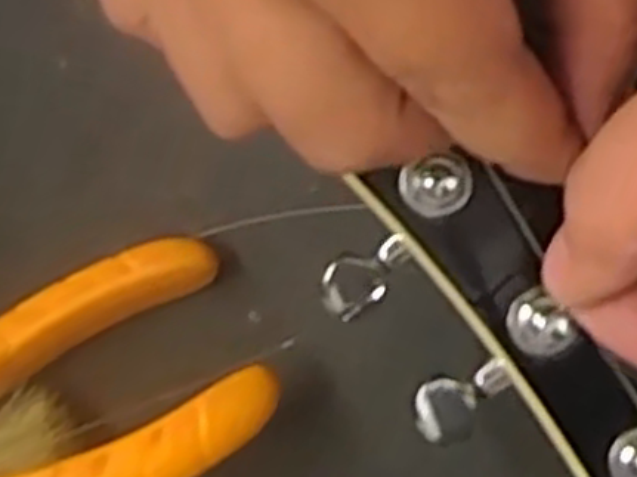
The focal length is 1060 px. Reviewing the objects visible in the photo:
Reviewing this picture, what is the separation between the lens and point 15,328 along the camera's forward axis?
28.2 centimetres

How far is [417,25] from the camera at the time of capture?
0.151m

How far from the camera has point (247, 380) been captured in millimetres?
269

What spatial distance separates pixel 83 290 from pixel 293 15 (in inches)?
5.70

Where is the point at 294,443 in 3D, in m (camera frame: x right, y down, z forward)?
(-0.005, 0.055, 0.291)

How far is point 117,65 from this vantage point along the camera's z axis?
31.1 centimetres

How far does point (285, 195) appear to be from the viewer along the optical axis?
0.976 feet

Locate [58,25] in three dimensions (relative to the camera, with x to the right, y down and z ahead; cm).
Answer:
(-7.6, -6.3, 31.7)

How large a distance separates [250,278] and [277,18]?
14.7 centimetres

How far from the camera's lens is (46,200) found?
306mm

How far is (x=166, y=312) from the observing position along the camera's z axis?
11.73 inches

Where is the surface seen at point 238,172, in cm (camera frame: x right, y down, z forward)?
(-2.2, -1.9, 30.0)

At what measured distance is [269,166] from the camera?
0.979ft

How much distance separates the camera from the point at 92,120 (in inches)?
12.16

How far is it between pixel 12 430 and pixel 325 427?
0.264 ft
